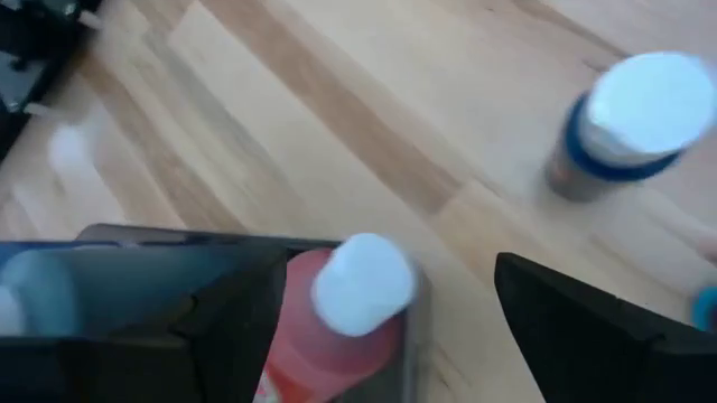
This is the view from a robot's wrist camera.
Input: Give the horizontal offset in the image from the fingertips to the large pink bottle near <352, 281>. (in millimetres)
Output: left: 13
